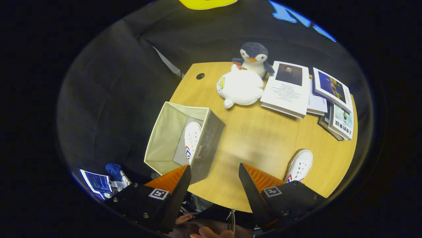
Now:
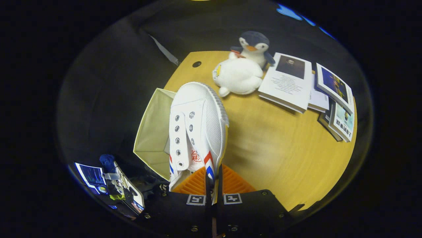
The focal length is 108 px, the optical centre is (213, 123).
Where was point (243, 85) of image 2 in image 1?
[246, 96]
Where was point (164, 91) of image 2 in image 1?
[172, 104]
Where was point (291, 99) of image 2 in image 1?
[291, 107]
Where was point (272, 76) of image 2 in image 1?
[272, 85]
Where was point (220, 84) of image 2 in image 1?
[224, 96]
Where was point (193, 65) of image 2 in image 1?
[197, 77]
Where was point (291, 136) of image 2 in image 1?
[293, 141]
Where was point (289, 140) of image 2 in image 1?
[292, 145]
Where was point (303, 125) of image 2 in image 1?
[304, 129]
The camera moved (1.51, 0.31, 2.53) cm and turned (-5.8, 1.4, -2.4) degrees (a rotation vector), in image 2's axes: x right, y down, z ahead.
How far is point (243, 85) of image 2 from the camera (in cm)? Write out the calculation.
Match in image 1: (246, 96)
Lens distortion: too large to triangulate
Depth ≈ 32.4 cm
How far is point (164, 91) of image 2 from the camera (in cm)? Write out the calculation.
Match in image 1: (172, 104)
Lens distortion: too large to triangulate
Depth ≈ 32.2 cm
